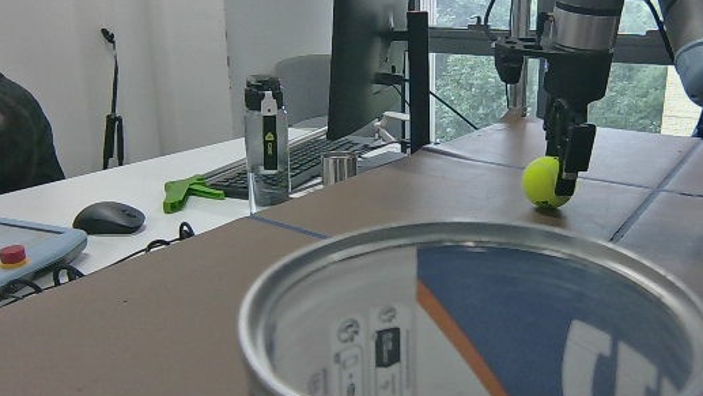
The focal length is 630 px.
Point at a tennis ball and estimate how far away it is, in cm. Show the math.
Location: (539, 176)
Edge pixels: (535, 160), (552, 209)
Size in the image = sqrt((552 - 535)^2 + (209 - 160)^2) = 52 px
Physical size ≈ 6.4 cm
Depth = focal length * physical size / size in the image = 630 * 6.4 / 52 = 77.5 cm
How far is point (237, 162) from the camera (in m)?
1.364
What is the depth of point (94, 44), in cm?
256.6
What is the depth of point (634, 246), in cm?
68.5
